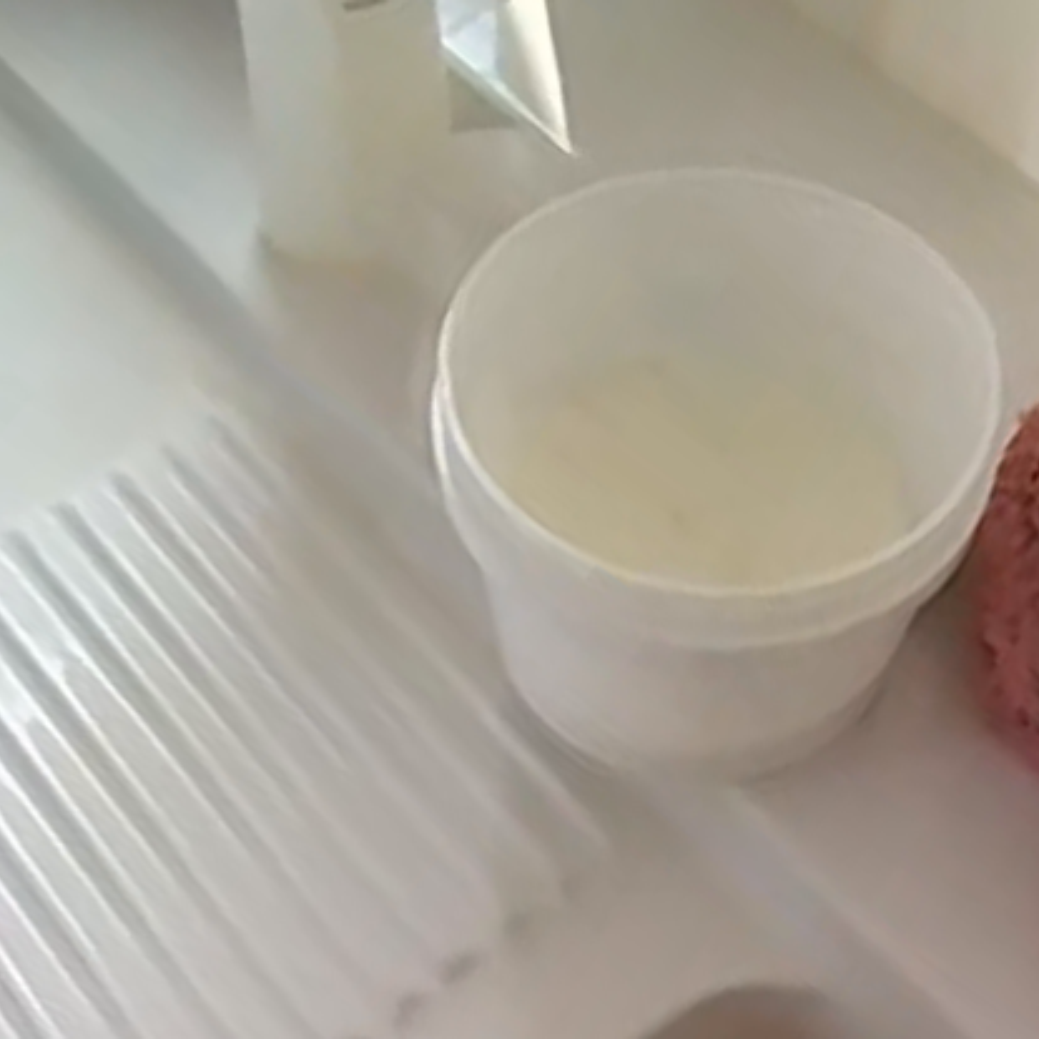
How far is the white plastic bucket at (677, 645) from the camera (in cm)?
44.1
